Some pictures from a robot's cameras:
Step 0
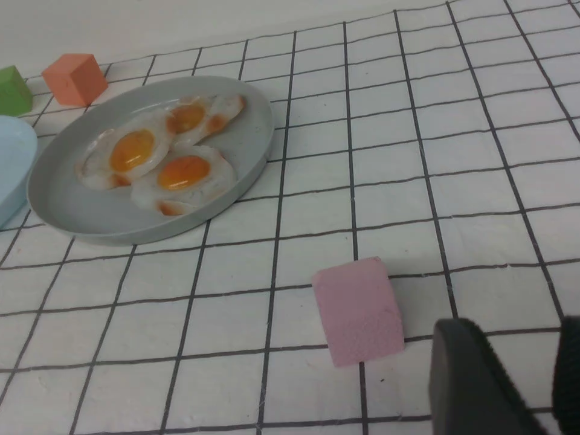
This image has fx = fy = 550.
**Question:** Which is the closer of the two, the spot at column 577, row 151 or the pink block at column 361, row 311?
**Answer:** the pink block at column 361, row 311

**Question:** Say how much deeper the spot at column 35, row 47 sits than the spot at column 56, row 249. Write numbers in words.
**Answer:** twenty-two centimetres

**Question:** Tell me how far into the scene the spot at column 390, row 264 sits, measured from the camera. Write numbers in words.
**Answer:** thirty centimetres

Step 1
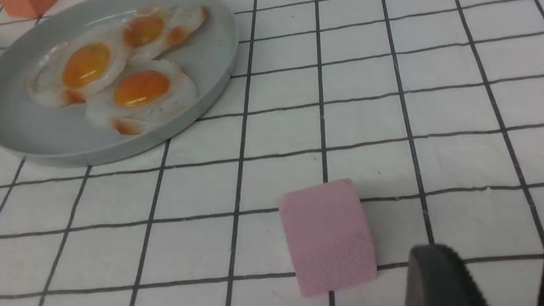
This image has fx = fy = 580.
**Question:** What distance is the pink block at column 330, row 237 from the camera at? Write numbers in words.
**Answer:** twenty-five centimetres

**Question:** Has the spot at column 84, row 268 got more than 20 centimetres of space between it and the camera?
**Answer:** yes

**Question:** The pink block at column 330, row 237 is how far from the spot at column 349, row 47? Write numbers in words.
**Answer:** eighteen centimetres

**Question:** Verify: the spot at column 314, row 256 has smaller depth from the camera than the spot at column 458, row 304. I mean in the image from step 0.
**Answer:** no

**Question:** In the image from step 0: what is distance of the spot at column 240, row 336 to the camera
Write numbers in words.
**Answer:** twenty-nine centimetres

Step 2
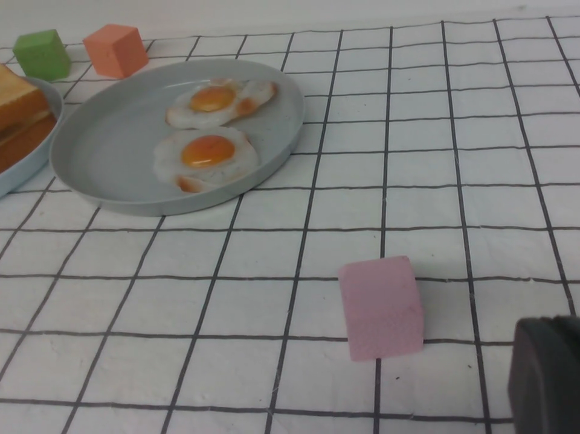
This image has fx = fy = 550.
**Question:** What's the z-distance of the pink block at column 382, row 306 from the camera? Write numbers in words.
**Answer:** twenty-five centimetres

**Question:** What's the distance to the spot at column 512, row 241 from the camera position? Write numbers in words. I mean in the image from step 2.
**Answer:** thirty centimetres

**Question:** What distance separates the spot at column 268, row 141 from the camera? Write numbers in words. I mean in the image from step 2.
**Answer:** forty-one centimetres

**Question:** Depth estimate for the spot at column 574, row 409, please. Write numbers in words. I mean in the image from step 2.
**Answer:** eight centimetres

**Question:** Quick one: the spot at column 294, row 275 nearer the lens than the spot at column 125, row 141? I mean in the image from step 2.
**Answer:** yes

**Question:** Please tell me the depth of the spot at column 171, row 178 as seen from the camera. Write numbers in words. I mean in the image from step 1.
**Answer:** thirty-four centimetres

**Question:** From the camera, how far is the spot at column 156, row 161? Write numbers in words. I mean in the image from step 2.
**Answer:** forty-one centimetres

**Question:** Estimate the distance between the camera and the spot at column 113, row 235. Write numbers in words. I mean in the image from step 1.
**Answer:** thirty-two centimetres

